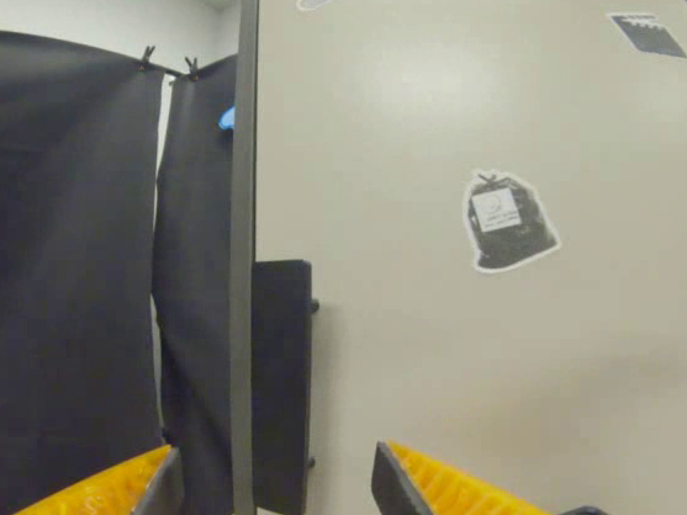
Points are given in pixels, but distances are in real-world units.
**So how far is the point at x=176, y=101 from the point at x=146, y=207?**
0.424 m

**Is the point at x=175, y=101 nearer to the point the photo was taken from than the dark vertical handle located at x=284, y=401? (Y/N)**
N

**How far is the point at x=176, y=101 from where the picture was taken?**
1.075 m

